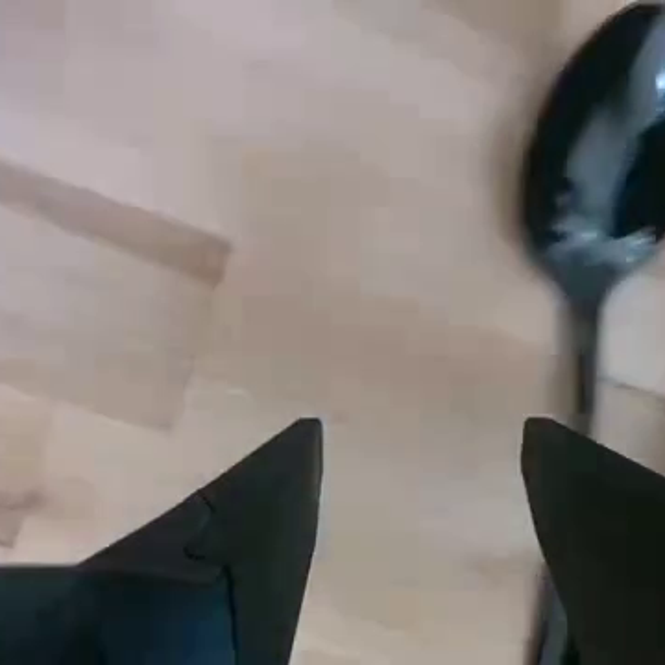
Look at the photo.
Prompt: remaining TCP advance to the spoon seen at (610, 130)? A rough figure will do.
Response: Something like 29 mm.

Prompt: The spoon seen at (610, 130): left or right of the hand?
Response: Hmm, right.

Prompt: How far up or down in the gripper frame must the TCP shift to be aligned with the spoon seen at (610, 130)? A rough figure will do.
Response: Should be 52 mm up.

